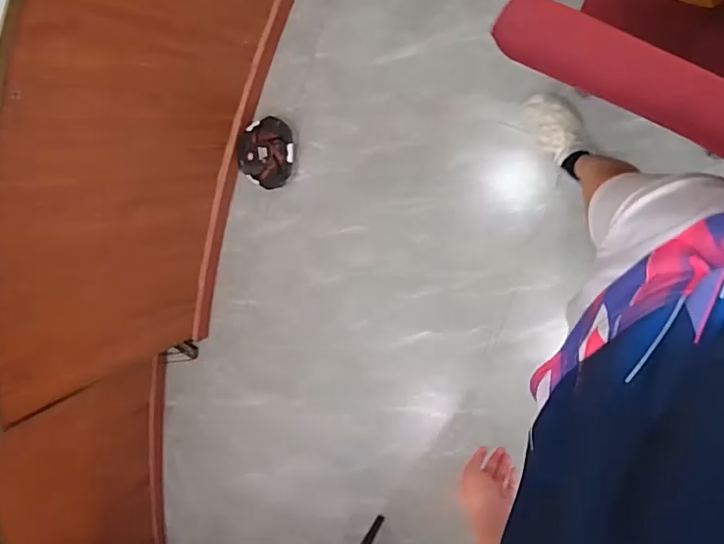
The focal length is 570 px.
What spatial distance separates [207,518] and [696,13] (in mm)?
2392

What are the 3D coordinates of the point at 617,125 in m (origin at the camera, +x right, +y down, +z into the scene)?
(0.576, -0.338, 1.167)

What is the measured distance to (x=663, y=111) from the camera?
43.5 cm

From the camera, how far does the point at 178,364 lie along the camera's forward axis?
2.04m

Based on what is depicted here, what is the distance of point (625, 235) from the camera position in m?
0.64

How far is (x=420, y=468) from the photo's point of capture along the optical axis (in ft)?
5.71

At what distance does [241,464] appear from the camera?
2.02m

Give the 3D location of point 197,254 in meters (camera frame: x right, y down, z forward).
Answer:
(-0.540, -0.045, 1.779)

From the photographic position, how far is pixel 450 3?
1434 millimetres

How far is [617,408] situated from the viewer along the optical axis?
1.101ft

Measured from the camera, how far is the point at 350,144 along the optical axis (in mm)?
1591

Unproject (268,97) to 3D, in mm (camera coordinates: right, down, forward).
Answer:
(-306, -507, 1660)

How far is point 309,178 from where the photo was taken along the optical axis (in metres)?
1.65
